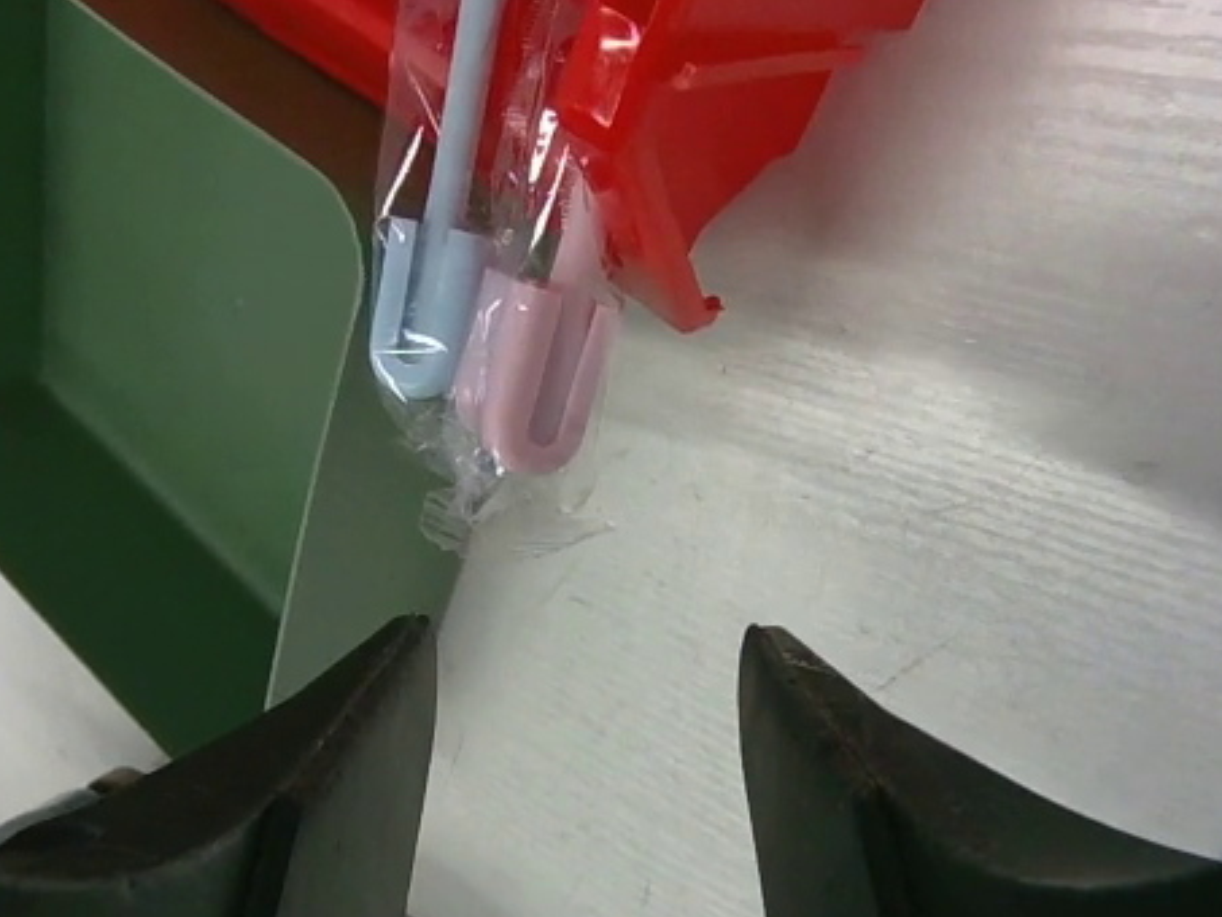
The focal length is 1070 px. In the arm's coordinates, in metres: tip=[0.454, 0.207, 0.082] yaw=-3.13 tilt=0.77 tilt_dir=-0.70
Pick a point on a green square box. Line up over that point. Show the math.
Green square box: at (90, 327)
Going straight down, the gripper lands at: (817, 489)
Offset right in the image ≈ -0.259 m
Offset up in the image ≈ -0.003 m
Image right, in the arm's axes = (cos(yaw), sin(yaw)) = (cos(-3.13), sin(-3.13)) = (-1.000, -0.012)
Image up, in the arm's axes = (-sin(yaw), cos(yaw)) = (0.012, -1.000)
Move = offset right × image right + offset up × image up = -0.259 × (-1.000, -0.012) + (-0.003) × (0.012, -1.000) = (0.259, 0.006) m
Target = tip + move = (0.454, 0.207) + (0.259, 0.006) = (0.713, 0.213) m
Length of the move = √(0.259² + 0.006²) = 0.259 m
Lined up before the move (within 0.02 m)? 0.259 ≥ 0.02, so no
